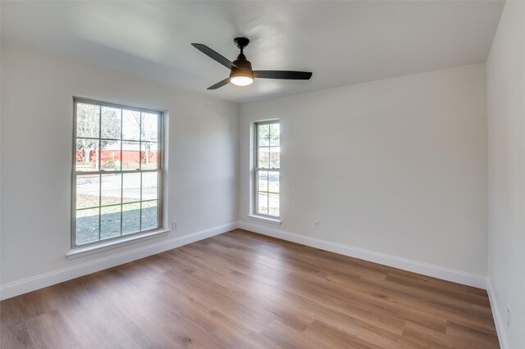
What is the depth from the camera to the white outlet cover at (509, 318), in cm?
161.5
